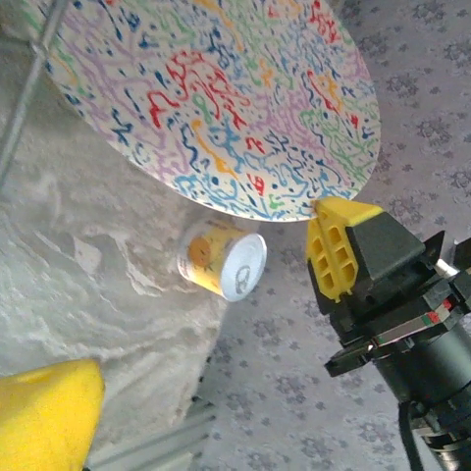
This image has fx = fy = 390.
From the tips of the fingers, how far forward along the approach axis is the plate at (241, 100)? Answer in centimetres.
about 19.7cm
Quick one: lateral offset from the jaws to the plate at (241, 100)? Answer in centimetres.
3.5cm to the left
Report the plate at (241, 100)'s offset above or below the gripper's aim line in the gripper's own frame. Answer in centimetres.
4.3cm up
